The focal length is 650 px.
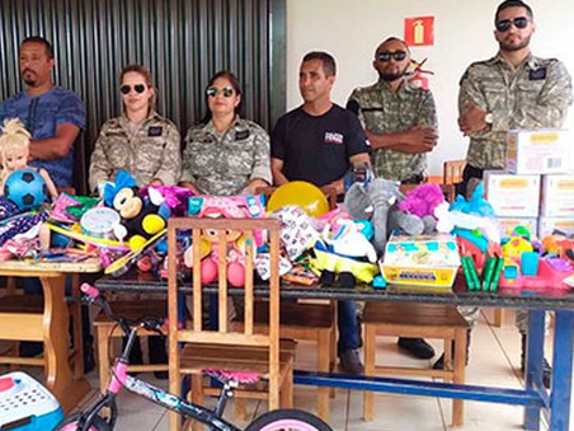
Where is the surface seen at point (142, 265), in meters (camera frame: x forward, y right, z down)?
(2.17, -0.49, 0.17)

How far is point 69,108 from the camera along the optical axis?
340cm

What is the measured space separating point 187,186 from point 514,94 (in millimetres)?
1682

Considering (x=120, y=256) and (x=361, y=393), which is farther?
(x=361, y=393)

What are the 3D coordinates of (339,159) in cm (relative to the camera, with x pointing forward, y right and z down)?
(340, 27, -29)

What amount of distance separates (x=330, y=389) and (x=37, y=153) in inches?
73.9

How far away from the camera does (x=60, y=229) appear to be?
2357 mm

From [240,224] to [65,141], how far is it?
1802 millimetres

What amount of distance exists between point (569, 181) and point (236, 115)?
1598mm

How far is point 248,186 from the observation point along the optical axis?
10.6 feet

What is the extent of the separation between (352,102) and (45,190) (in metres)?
1.97

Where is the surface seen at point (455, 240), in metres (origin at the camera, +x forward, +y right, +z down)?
(2.03, 0.52, 0.08)

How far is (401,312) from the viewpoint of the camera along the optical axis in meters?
2.75

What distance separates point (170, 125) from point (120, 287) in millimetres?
1446

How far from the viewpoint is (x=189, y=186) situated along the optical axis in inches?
128

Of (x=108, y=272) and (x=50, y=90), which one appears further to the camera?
(x=50, y=90)

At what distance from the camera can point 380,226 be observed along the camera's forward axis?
214 cm

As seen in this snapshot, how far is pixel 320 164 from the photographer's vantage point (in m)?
3.41

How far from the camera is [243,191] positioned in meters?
3.21

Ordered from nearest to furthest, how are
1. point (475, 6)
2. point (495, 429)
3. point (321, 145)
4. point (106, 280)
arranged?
point (106, 280), point (495, 429), point (321, 145), point (475, 6)

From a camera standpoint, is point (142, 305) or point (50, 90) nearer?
point (142, 305)

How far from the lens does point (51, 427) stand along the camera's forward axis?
2.33 m

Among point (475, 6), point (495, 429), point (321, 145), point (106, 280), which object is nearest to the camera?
point (106, 280)
